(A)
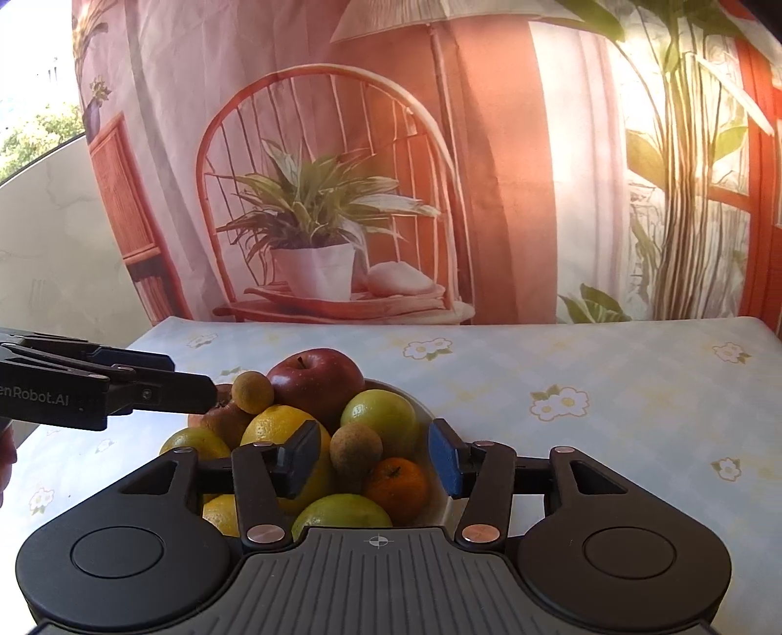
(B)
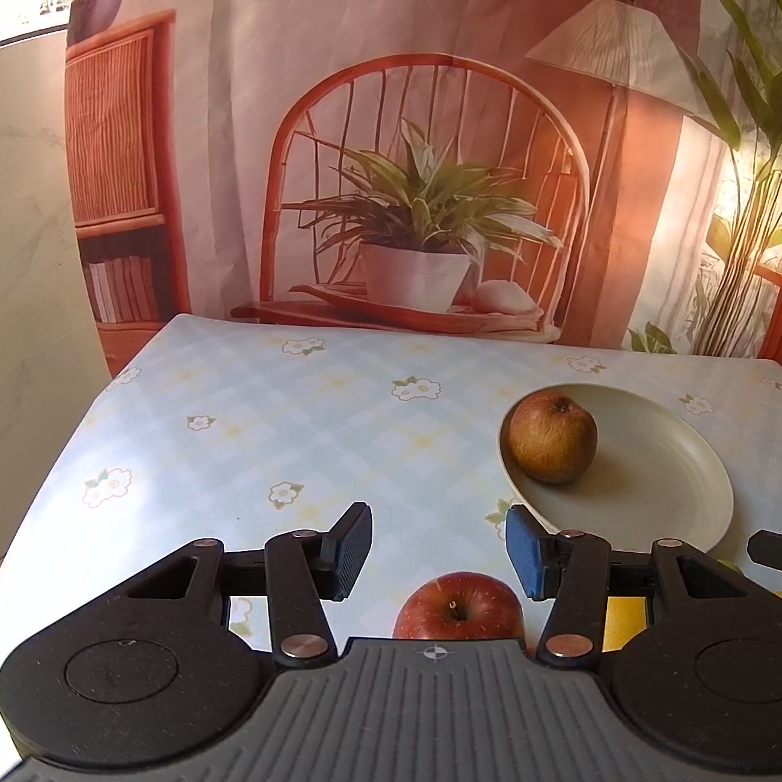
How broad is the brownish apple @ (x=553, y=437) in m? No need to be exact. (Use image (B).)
I'd estimate 0.07 m.
